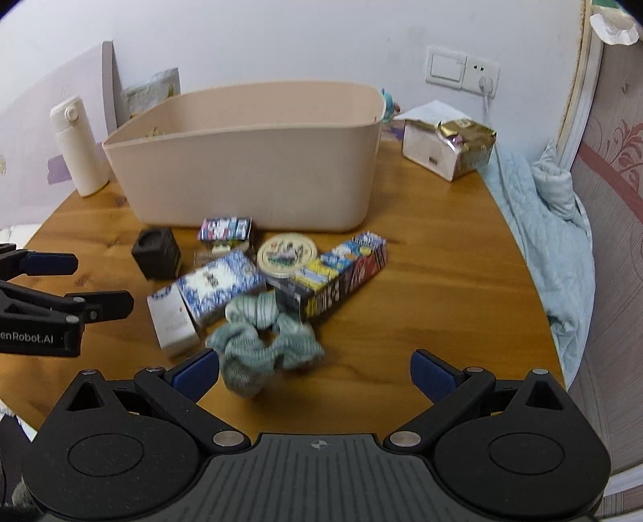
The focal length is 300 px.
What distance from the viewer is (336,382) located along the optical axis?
198mm

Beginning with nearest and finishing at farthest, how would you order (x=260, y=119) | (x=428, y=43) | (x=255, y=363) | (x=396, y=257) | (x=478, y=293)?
(x=255, y=363) < (x=478, y=293) < (x=396, y=257) < (x=260, y=119) < (x=428, y=43)

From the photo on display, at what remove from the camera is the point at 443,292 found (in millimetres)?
251

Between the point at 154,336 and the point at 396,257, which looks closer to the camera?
the point at 154,336

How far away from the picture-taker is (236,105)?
366 millimetres

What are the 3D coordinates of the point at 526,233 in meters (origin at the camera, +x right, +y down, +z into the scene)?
(0.326, -0.077, 0.387)

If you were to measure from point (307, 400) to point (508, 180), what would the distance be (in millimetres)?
524

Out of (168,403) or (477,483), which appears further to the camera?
(168,403)

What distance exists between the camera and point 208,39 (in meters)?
0.49

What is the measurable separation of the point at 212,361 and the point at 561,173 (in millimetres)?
648

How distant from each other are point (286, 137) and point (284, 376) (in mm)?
176

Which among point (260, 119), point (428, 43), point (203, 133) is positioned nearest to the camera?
point (203, 133)

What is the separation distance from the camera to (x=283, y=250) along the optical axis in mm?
257

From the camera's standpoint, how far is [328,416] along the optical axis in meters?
0.18

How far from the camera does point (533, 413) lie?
0.184ft

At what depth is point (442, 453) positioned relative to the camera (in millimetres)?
50

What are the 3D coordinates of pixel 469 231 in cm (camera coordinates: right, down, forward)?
(17.1, -5.8, 30.9)

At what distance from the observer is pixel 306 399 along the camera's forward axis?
7.49 inches

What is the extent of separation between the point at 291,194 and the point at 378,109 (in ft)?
0.47

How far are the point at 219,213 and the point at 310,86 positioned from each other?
0.22m

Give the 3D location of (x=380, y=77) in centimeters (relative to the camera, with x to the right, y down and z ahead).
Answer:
(13.4, -45.2, 54.1)

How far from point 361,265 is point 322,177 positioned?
8.0 centimetres
